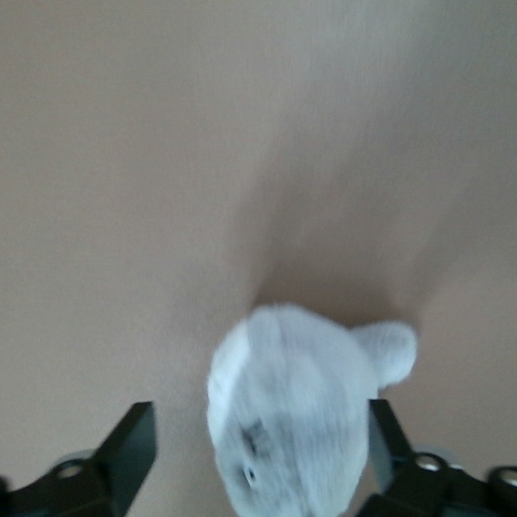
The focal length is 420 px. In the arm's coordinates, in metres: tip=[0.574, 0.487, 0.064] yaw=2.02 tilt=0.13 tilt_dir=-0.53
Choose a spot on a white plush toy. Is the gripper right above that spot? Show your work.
White plush toy: at (292, 415)
Where the gripper would land: (261, 411)
Error right in the picture ≈ 0.013 m
Error up in the picture ≈ 0.004 m
Picture right, in the arm's axes = (cos(yaw), sin(yaw)) = (cos(2.02), sin(2.02)) = (-0.434, 0.901)
Picture up, in the arm's axes = (-sin(yaw), cos(yaw)) = (-0.901, -0.434)
Move = error right × picture right + error up × picture up = 0.013 × (-0.434, 0.901) + 0.004 × (-0.901, -0.434) = (-0.009, 0.010) m
Goal = tip + move = (0.574, 0.487) + (-0.009, 0.010) = (0.565, 0.497) m
Length of the move = √((-0.009)² + 0.010²) = 0.013 m
Lined up (within 0.02 m)? 0.013 < 0.02, so yes
